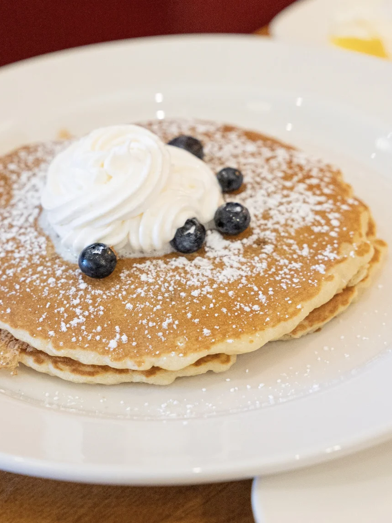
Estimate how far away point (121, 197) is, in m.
0.531
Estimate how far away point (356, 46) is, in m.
0.697
